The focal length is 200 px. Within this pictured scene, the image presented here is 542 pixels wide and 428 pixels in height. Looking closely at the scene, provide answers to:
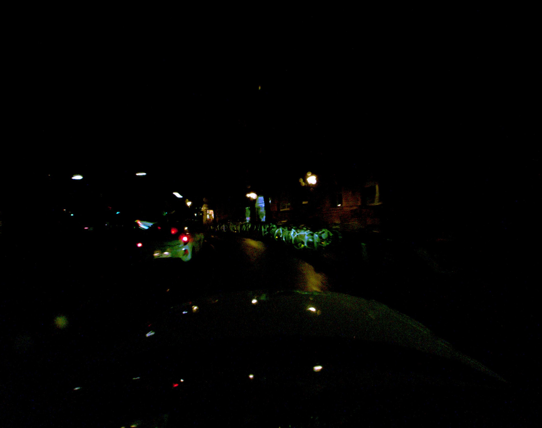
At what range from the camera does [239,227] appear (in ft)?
58.7

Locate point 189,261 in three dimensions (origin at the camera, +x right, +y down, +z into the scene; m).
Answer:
(-2.51, 1.40, 5.95)

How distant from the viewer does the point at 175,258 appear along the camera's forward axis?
586 centimetres

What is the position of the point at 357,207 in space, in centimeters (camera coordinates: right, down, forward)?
(505, -32, 1237)

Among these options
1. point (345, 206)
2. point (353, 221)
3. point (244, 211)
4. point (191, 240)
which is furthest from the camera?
point (244, 211)

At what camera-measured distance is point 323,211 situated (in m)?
15.6

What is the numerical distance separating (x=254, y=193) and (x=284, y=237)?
1451cm

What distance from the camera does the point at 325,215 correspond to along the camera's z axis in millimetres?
15510

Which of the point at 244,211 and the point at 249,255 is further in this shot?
the point at 244,211

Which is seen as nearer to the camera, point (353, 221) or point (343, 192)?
point (353, 221)

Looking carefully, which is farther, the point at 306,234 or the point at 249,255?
the point at 306,234

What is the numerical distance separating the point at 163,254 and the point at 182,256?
521 mm

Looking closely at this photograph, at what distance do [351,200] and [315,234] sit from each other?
19.2 feet

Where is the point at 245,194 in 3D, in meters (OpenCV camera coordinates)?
(-3.73, -2.35, 25.77)

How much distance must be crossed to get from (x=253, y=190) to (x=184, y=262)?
18.1m

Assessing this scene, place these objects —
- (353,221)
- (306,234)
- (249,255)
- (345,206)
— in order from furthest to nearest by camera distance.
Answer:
1. (345,206)
2. (353,221)
3. (306,234)
4. (249,255)

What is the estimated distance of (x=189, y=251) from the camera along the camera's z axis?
602cm

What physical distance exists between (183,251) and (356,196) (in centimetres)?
1041

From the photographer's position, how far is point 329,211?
1508cm

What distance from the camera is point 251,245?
10372 millimetres

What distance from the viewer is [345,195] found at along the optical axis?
45.3 feet

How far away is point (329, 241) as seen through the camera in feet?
29.3

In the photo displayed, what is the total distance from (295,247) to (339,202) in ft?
23.6
